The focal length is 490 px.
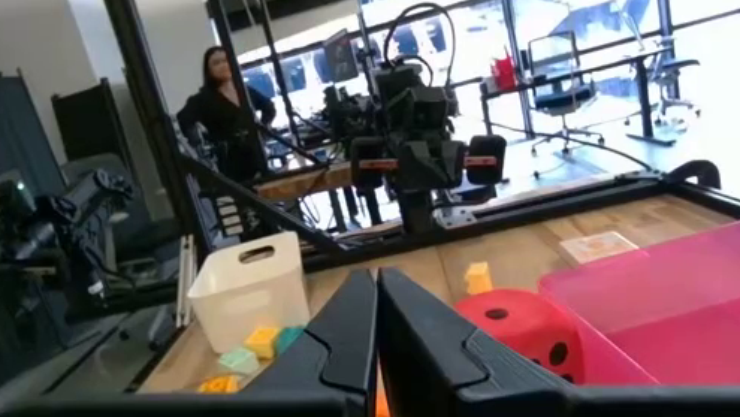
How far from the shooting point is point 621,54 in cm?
424.1

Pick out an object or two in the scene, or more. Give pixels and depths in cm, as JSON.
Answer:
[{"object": "red die", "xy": [519, 326], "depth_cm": 34.1}, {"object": "white bin", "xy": [247, 290], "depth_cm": 55.6}]

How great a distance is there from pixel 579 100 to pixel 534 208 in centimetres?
394.1

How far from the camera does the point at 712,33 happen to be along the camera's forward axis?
13.097 feet

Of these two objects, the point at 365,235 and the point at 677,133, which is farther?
the point at 677,133

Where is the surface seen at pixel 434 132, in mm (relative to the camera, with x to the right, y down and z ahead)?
(77, -93, 600)

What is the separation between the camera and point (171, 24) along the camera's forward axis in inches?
155.03

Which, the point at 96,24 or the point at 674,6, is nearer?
the point at 96,24

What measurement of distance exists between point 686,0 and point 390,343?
4.93 m

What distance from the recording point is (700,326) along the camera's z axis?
42.0 cm

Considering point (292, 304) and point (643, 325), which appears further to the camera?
point (292, 304)

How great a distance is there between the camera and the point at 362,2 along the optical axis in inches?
167.58

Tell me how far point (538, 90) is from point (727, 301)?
4.17 m

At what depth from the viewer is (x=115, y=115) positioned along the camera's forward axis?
9.823ft

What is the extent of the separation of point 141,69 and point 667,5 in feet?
14.98

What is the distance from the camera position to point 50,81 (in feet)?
11.44

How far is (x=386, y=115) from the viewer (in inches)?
25.17

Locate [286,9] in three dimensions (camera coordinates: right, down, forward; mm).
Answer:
(-742, -1751, 4258)
